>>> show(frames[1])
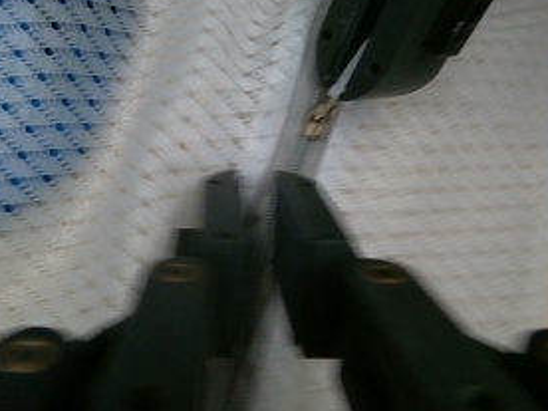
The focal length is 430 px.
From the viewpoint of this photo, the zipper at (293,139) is eleven centimetres away.
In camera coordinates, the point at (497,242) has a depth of thirteen centimetres.
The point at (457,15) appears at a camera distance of nine centimetres.
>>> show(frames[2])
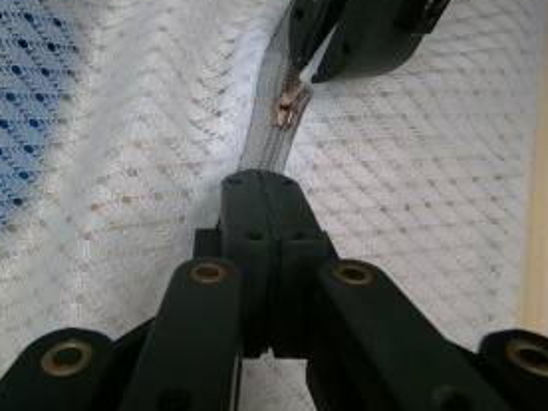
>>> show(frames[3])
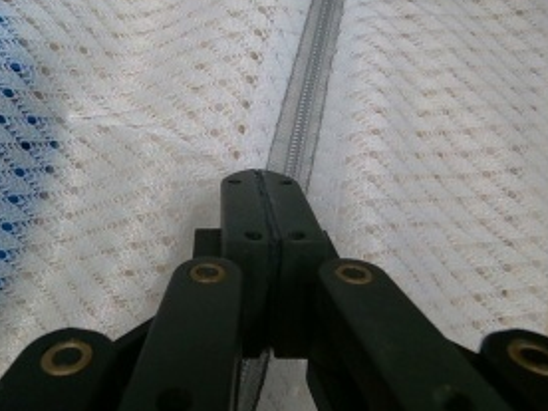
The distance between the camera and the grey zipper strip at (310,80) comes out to thirteen centimetres.
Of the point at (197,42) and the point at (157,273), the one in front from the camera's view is the point at (157,273).
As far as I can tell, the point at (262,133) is twelve centimetres from the camera.
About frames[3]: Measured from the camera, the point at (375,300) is seven centimetres away.
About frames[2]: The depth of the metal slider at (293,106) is twelve centimetres.
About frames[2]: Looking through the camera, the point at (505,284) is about thirteen centimetres away.
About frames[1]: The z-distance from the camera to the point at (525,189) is fourteen centimetres.
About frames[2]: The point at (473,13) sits fifteen centimetres from the camera.
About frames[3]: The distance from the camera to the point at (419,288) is twelve centimetres.
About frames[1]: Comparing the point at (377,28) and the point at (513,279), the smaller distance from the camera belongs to the point at (377,28).
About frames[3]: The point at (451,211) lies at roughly thirteen centimetres from the camera.
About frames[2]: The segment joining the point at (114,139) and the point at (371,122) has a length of seven centimetres.
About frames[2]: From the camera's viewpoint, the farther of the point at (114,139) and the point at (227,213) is the point at (114,139).
